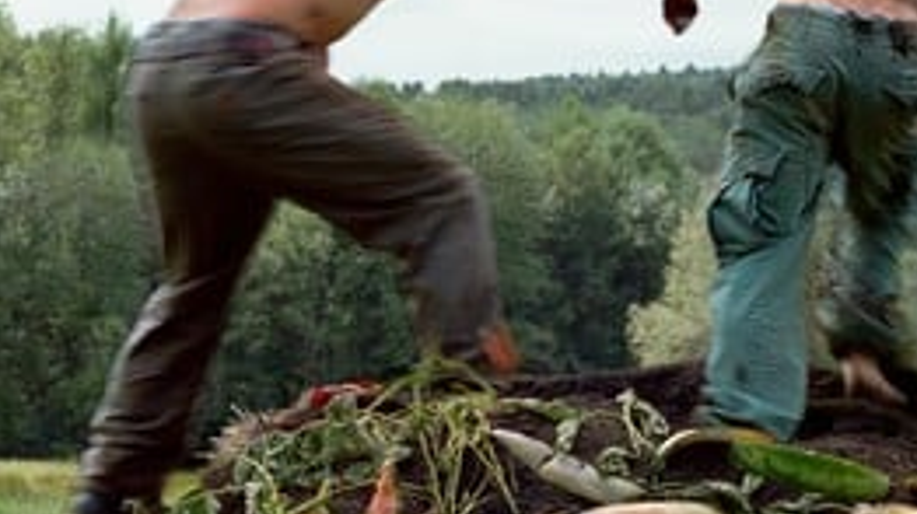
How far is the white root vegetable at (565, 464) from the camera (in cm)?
557.8
